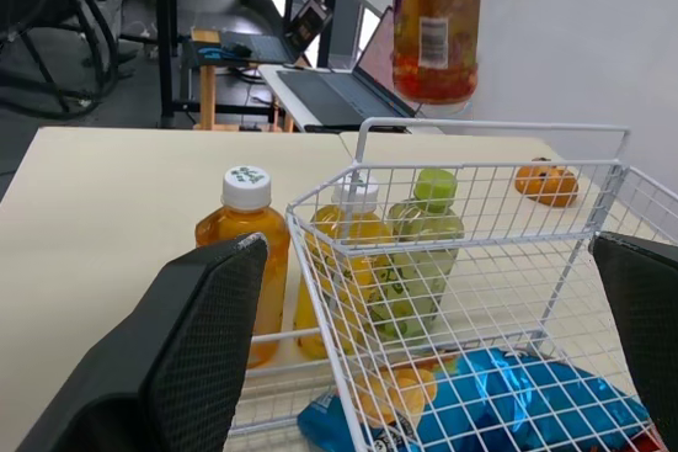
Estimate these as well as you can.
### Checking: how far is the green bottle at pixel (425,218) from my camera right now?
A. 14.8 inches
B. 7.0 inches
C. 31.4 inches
A. 14.8 inches

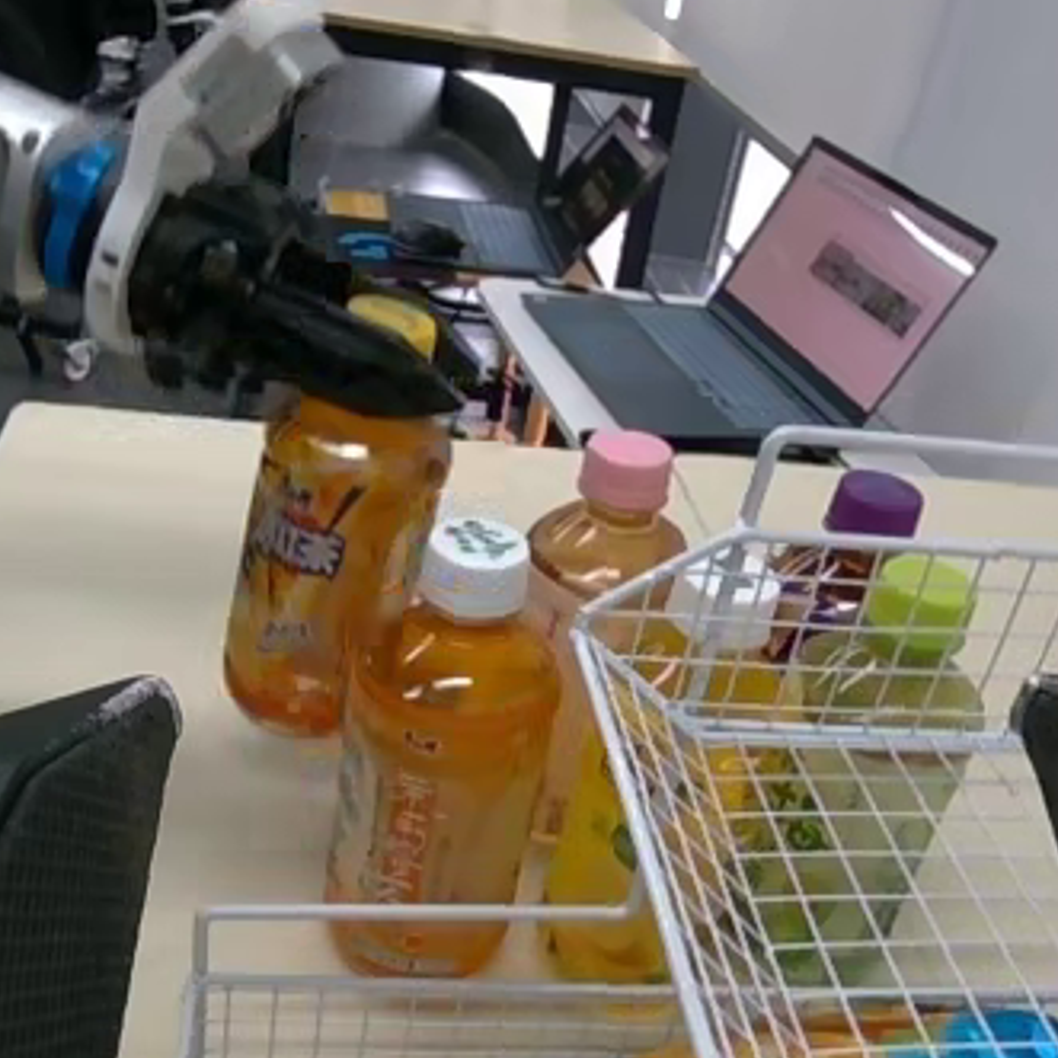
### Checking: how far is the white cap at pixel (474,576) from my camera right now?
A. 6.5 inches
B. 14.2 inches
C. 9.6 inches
B. 14.2 inches

